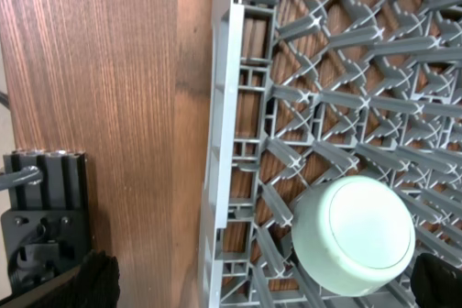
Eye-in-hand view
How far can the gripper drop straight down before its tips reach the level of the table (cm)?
Approximately 23.7 centimeters.

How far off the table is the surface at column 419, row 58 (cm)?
Approximately 2.0 centimeters.

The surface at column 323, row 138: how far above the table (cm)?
Approximately 1.7 centimeters.

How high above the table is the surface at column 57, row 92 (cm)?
Approximately 0.0 centimeters.

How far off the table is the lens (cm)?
Approximately 31.8 centimeters.

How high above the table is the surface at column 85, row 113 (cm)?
Approximately 0.0 centimeters.

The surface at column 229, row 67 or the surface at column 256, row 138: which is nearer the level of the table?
The surface at column 256, row 138.

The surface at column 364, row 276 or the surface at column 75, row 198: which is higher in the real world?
The surface at column 364, row 276.

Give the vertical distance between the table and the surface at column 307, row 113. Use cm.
Approximately 1.8 centimeters.

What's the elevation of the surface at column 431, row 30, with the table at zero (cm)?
Approximately 1.5 centimeters.

